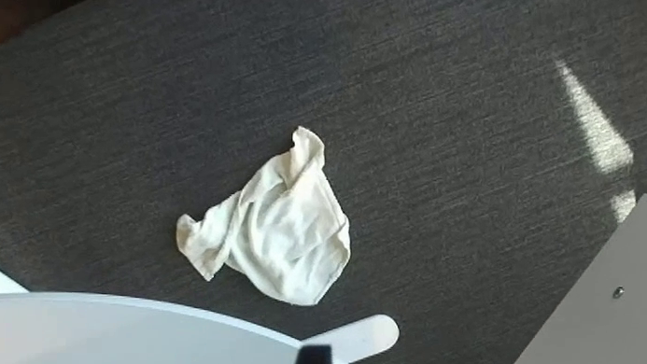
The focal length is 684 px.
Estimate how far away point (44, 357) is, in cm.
58.0
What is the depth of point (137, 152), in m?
1.259
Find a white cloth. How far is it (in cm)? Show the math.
Pixel: (288, 228)
Edges: (243, 186), (324, 293)
Size in pixels = sqrt((324 - 243)^2 + (293 - 186)^2) = 134 px
Real size ≈ 26.8 cm
Depth = focal length * real size / size in pixels = 684 * 26.8 / 134 = 136.8 cm
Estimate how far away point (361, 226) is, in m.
1.382
